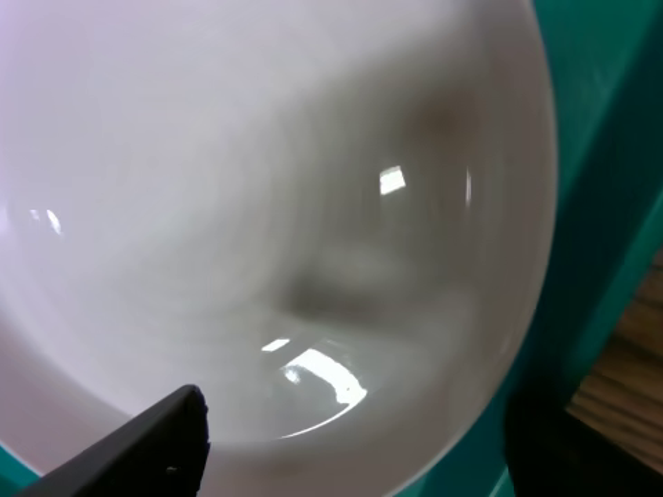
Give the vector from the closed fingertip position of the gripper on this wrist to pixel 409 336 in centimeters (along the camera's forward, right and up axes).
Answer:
(1.7, 1.5, 1.3)

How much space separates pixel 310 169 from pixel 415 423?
0.227 feet

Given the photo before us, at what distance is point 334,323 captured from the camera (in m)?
0.117

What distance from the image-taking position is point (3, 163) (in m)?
0.138

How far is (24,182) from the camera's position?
138 mm

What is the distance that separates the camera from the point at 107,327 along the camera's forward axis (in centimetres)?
14.0

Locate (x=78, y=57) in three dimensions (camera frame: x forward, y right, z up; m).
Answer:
(0.123, -0.068, 0.052)

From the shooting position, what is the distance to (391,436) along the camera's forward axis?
0.116 meters

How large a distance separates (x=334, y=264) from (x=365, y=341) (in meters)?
0.022

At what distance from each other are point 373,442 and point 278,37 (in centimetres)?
10.5

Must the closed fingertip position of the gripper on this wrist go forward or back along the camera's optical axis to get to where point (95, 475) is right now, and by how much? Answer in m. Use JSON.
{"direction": "back", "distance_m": 0.035}

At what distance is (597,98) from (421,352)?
0.229 ft

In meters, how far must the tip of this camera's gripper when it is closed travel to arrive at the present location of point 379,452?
0.030

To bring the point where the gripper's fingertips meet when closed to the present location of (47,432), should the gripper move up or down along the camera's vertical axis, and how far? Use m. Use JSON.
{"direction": "down", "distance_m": 0.024}

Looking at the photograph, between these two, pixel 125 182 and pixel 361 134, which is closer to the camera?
pixel 361 134

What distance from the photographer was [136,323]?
0.137m

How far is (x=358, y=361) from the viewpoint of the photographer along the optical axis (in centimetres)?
11.7

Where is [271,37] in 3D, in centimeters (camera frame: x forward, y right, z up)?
(10.7, -1.4, 5.0)

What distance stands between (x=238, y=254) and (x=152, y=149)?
3.7 cm

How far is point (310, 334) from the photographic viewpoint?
4.73 inches

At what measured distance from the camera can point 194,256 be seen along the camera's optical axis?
4.96 inches

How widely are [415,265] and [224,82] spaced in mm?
66

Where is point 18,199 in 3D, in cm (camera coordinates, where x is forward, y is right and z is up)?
(13.9, -9.4, 1.5)

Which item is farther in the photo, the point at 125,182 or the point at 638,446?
the point at 125,182
